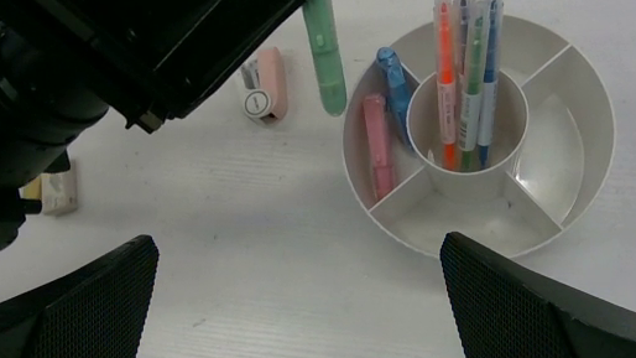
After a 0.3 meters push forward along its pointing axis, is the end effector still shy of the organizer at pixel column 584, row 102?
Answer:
No.
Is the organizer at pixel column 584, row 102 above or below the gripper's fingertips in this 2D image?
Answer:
Above.
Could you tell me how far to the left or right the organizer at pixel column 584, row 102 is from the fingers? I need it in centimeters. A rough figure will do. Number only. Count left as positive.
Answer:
-17
